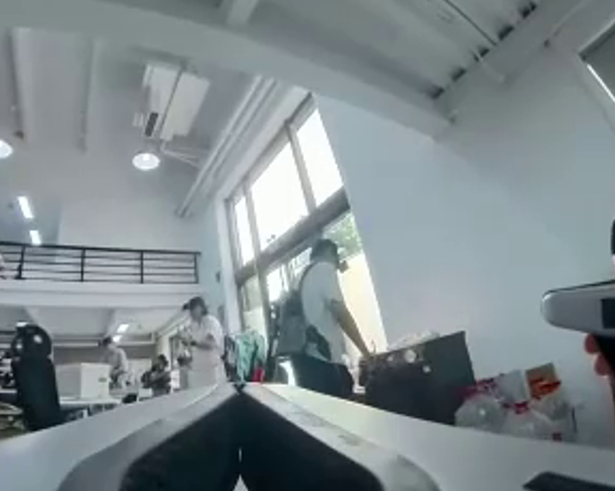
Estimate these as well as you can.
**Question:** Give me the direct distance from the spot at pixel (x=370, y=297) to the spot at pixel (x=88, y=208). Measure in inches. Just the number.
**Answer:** 234.9

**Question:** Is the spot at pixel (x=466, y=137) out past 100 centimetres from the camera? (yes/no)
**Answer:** Yes.

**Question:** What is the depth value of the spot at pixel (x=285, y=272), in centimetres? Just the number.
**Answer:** 514.9

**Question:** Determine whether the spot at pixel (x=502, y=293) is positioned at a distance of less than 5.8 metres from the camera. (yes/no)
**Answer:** Yes.

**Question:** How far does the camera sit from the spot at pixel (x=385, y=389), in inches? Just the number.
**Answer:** 86.4

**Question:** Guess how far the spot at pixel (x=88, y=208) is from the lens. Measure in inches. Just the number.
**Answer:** 232.6

